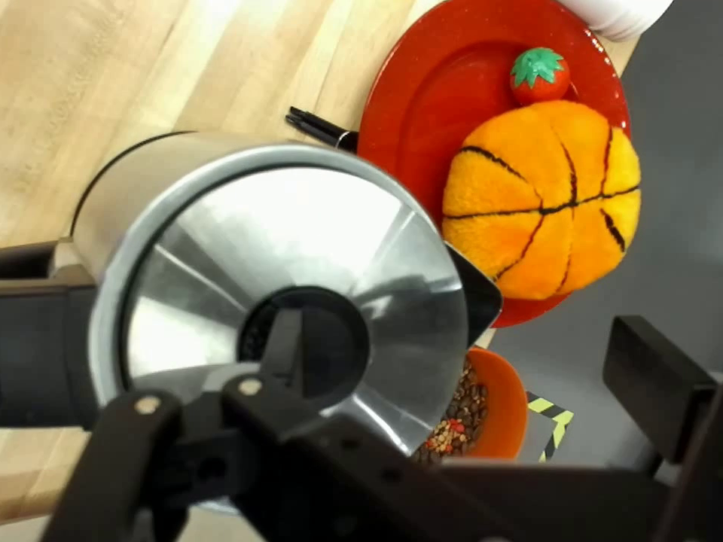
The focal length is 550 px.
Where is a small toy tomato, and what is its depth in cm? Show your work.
Pixel: (539, 72)
Endpoints: (510, 80), (569, 69)
Apparent size = √((569 − 510)² + (80 − 69)²) = 60 px
Real size ≈ 4.4 cm
Depth = focal length × real size / apparent size = 550 × 4.4 / 60 = 40.3 cm
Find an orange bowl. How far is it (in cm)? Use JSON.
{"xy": [505, 422], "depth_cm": 44.4}
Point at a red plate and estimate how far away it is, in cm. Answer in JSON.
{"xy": [438, 92], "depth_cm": 42.1}
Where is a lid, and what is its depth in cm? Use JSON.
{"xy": [312, 239], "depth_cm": 16.7}
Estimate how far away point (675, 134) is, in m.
2.058
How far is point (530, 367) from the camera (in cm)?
199.0
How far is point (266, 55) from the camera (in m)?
0.374
